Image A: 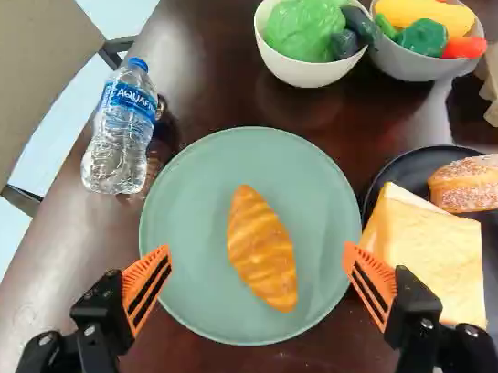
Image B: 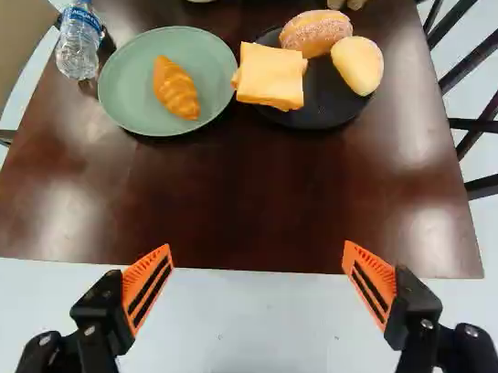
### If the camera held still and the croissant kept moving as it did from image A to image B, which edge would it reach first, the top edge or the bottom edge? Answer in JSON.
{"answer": "the top edge"}

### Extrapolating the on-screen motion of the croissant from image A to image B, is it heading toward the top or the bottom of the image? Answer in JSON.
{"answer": "the top"}

